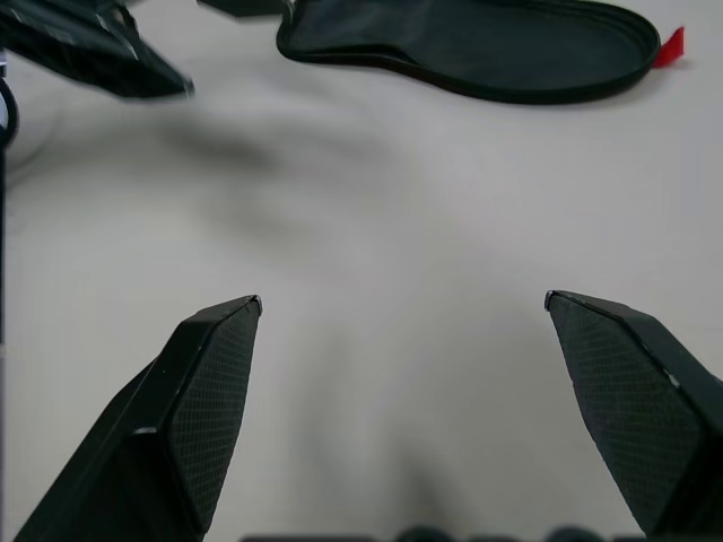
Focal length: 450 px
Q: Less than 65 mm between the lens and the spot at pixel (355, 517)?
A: Nope
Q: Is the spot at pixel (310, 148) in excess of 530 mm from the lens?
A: Nope
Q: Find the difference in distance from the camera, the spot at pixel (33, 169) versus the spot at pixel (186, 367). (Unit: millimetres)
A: It's 183 mm farther away.
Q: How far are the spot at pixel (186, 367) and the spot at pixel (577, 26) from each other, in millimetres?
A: Estimated: 391 mm.
